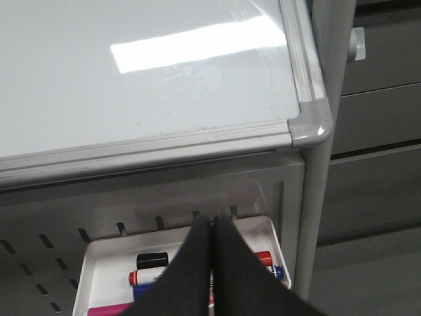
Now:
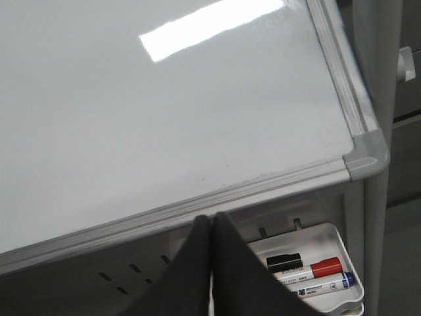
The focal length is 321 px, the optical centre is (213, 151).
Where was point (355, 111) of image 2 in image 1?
[305, 78]
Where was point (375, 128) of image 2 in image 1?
[322, 96]
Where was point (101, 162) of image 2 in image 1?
[25, 88]
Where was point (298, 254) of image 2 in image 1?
hidden
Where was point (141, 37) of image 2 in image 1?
out of view
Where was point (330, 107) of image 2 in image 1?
[282, 71]
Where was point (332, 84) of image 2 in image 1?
[287, 50]
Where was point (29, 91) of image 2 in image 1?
out of view
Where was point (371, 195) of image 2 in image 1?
[310, 186]
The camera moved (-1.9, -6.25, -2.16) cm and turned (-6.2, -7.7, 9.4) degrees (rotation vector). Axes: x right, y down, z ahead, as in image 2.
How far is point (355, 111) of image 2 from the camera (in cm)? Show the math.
Same point in image 1: (305, 78)
Lens distortion: small
Corrected for the turn = (305, 78) rotated by (6.2, 7.7, -9.4) degrees = (340, 17)
Disparity in y = 17 - 111 = -94 px
Pixels from centre = 17 - 151 = -134 px
Depth = (focal length · move down - pixels from centre · move ahead) / disparity = (321 · (-6.25) - (-134) · (-2.16)) / (-94) = (-2006.25 - 289.44) / (-94) = -2295.69 / (-94) = 24.4 cm
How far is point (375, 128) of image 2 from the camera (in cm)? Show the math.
Same point in image 1: (322, 96)
Lens distortion: small
Corrected for the turn = (322, 96) rotated by (6.2, 7.7, -9.4) degrees = (362, 33)
Disparity in y = 33 - 128 = -95 px
Pixels from centre = 33 - 151 = -118 px
Depth = (focal length · move down - pixels from centre · move ahead) / disparity = (321 · (-6.25) - (-118) · (-2.16)) / (-95) = (-2006.25 - 254.88) / (-95) = -2261.13 / (-95) = 23.8 cm
